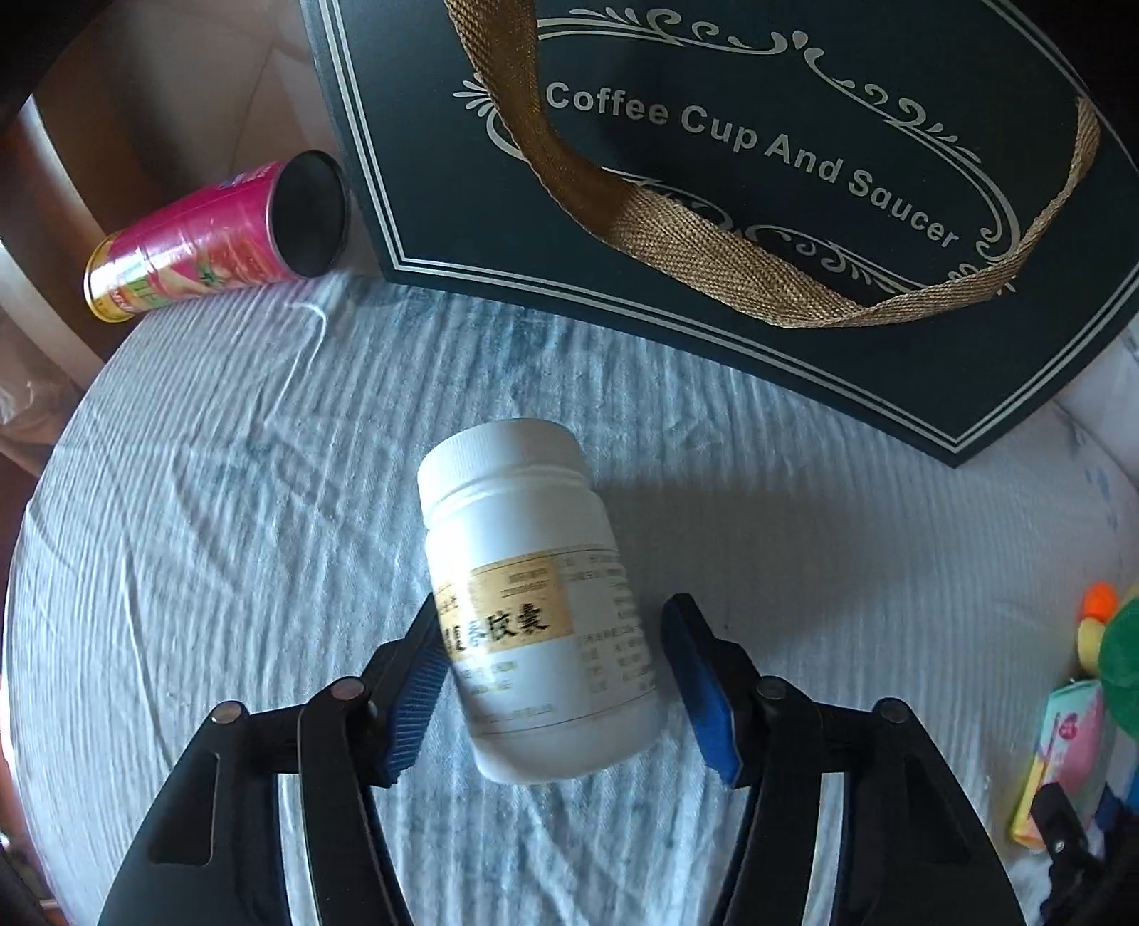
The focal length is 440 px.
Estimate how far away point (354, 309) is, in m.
0.17
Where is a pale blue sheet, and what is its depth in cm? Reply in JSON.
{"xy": [214, 513], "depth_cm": 13.3}
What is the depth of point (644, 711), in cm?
8.5
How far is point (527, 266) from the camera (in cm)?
14.4
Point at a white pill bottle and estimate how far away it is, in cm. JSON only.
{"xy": [531, 599], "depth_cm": 8.3}
